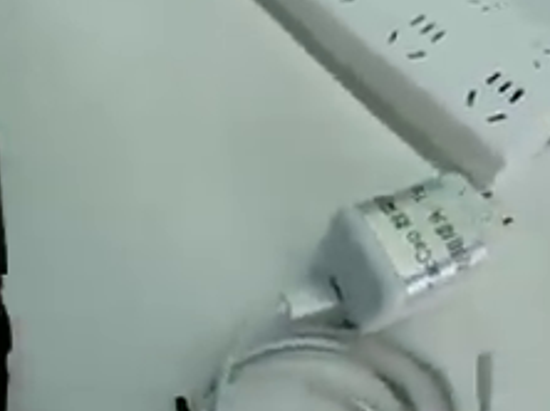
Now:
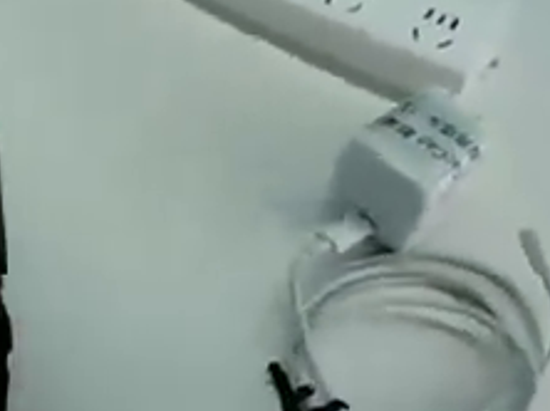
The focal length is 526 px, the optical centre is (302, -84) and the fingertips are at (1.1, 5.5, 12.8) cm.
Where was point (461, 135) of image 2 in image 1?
[457, 239]
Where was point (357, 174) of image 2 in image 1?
[337, 249]
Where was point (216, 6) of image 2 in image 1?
[287, 16]
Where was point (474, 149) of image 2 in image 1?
[465, 259]
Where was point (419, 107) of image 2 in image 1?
[429, 196]
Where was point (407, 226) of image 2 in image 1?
[369, 314]
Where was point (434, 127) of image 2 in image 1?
[432, 223]
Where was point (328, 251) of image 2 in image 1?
[283, 313]
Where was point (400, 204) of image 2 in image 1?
[365, 292]
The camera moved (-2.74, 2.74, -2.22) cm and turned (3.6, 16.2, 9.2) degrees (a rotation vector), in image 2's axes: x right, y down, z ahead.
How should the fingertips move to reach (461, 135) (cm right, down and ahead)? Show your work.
Match in image 1: (457, 239)
Lens distortion: too large to triangulate
Depth by eye ≈ 15.4 cm
Right of the camera ≈ 5.1 cm
Down from the camera ≈ 7.1 cm
Offset = (right, down, depth) - fingertips = (5.1, 7.1, 15.4) - (1.1, 5.5, 12.8) = (4.0, 1.6, 2.6) cm
Between the fingers? no
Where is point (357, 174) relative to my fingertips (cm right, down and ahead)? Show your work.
Match in image 1: (337, 249)
Lens distortion: too large to triangulate
Depth by eye ≈ 15.3 cm
Right of the camera ≈ 1.8 cm
Down from the camera ≈ 8.3 cm
Offset = (right, down, depth) - fingertips = (1.8, 8.3, 15.3) - (1.1, 5.5, 12.8) = (0.7, 2.8, 2.5) cm
Between the fingers? no
